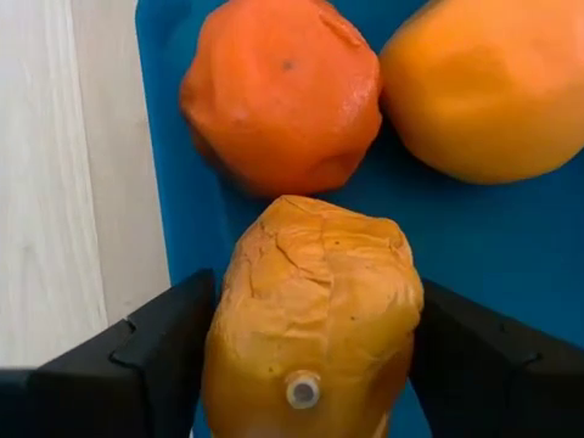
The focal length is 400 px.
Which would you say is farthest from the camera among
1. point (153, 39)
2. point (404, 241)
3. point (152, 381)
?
point (153, 39)

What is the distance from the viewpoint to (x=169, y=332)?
68mm

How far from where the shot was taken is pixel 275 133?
0.373ft

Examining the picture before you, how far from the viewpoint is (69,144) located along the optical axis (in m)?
0.177

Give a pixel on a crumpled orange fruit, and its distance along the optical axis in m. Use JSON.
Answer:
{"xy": [281, 90], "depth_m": 0.111}

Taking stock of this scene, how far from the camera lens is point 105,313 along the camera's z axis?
16.4cm

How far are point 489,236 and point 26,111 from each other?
21.8 cm

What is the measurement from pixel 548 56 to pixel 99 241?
175mm

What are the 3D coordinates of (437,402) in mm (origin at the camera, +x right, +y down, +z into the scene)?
(30, 38, 83)

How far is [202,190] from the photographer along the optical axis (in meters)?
0.172

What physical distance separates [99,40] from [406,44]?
0.148m

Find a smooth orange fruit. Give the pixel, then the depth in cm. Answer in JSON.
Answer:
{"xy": [506, 79], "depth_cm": 11.6}

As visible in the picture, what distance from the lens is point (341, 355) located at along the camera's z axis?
0.243 feet

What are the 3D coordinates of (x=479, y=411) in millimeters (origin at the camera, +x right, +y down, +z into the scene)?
(32, 33, 70)

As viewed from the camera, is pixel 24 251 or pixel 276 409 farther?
pixel 24 251

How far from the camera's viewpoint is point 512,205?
0.174 metres

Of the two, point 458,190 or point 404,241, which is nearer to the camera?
point 404,241

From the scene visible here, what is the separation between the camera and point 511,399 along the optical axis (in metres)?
0.063

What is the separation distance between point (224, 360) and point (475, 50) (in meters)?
0.109
